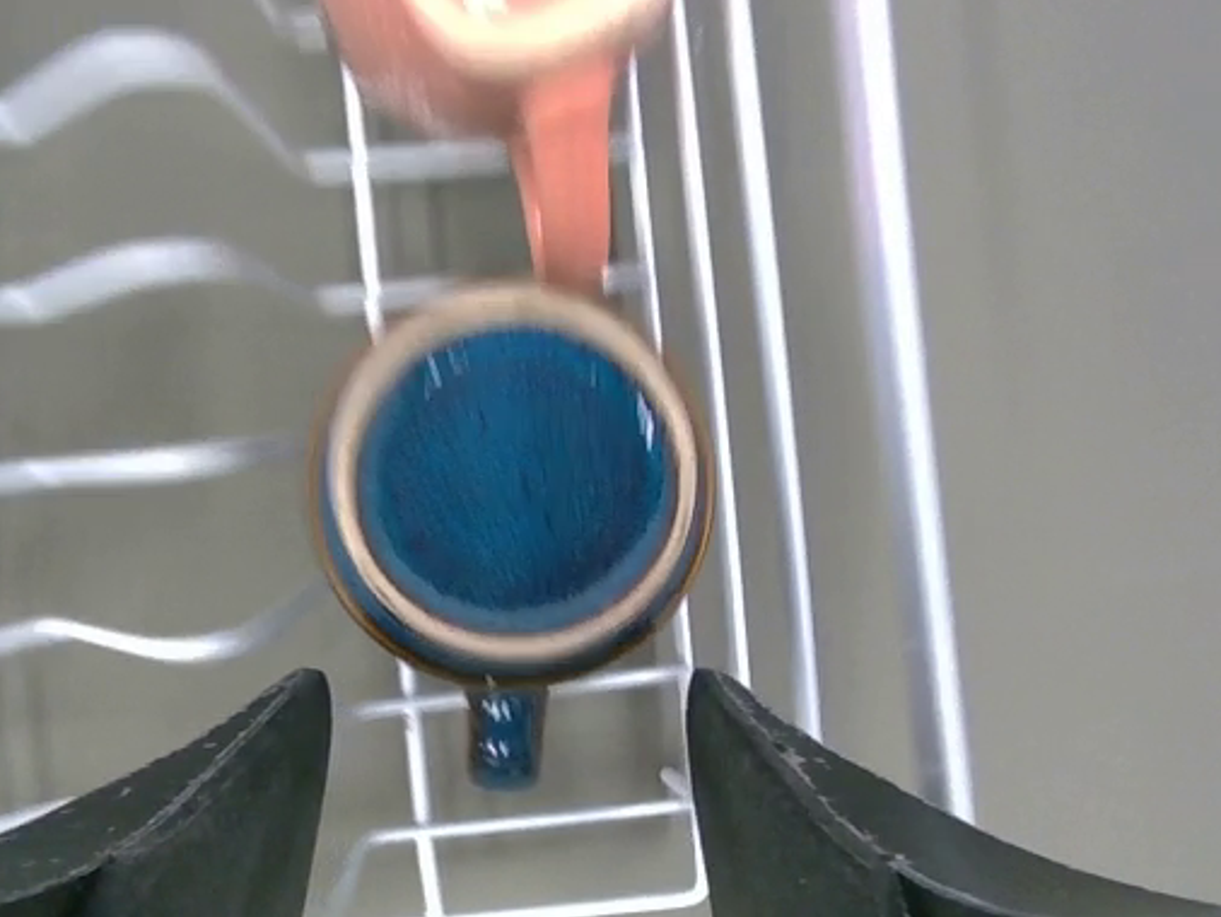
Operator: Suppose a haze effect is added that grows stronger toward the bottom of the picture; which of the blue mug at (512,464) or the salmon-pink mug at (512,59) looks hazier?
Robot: the blue mug
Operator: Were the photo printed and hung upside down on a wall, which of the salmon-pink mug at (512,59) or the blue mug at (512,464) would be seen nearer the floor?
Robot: the salmon-pink mug
